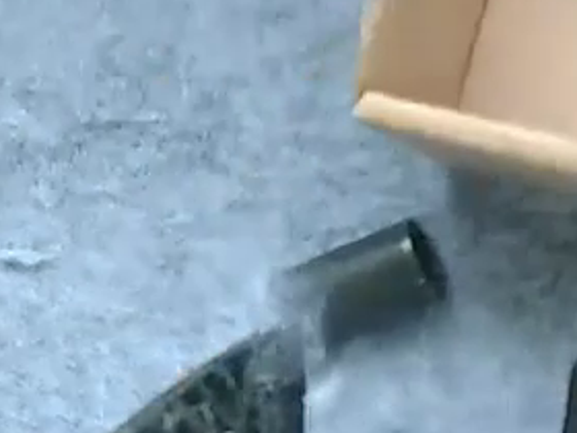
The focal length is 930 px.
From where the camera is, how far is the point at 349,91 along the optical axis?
21.5 cm

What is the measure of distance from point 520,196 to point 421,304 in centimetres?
3.1

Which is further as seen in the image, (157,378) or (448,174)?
(157,378)

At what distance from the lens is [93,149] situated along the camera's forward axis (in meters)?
0.246

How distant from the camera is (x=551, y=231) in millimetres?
189

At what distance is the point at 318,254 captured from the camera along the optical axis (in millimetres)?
213

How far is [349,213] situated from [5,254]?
3.87 inches

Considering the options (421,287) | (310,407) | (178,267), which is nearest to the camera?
(421,287)

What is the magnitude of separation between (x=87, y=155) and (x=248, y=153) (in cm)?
4.7

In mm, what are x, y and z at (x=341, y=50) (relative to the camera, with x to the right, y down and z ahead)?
(12, -39, 217)

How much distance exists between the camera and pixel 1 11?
26.6cm

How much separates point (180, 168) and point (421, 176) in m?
0.063

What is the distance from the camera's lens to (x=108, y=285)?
0.238m

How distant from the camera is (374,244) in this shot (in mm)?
192

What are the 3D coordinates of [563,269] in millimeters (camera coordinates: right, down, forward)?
(57, 11, 188)

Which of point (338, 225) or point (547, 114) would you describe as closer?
point (547, 114)

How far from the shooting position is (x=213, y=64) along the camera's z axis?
0.232 m
